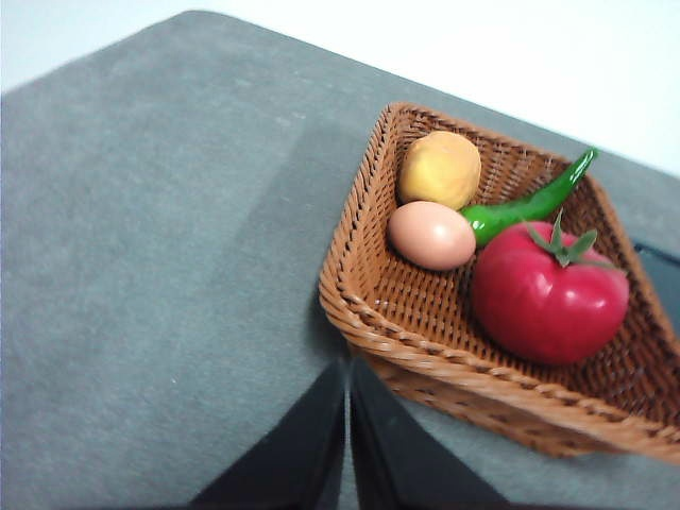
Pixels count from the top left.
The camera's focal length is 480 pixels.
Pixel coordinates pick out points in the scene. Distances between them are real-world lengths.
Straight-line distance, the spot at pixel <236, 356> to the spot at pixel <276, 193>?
16.0 centimetres.
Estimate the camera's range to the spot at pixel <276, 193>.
37.2 centimetres.
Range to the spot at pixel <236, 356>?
24.7 centimetres.
